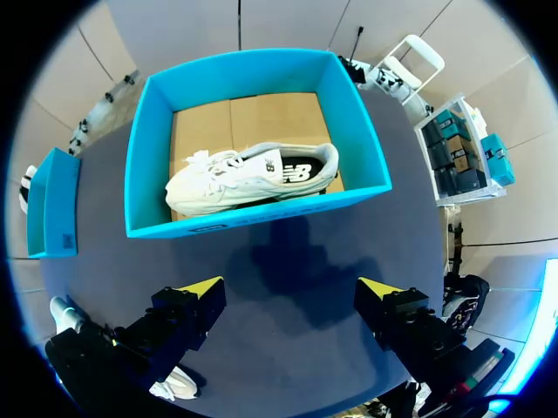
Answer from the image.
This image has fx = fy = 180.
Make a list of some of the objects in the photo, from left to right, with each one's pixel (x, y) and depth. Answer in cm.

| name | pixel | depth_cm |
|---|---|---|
| white sneaker | [225, 180] | 23.7 |
| brown cardboard box | [237, 124] | 34.6 |
| blue open box | [364, 168] | 28.5 |

